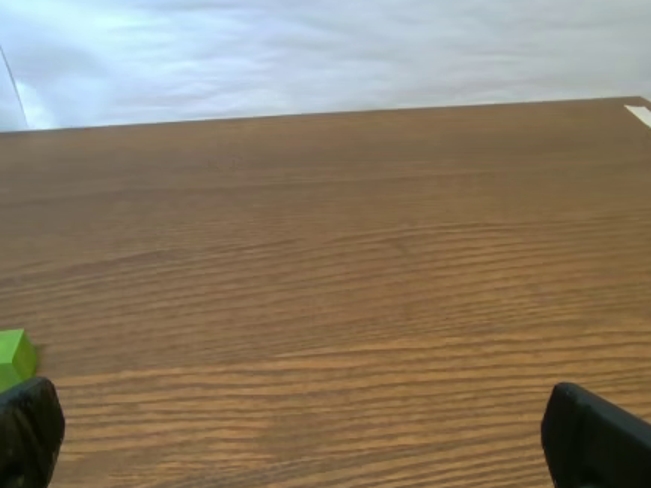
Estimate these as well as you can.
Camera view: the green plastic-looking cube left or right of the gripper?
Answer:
left
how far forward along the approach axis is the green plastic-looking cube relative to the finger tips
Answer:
14.6 cm
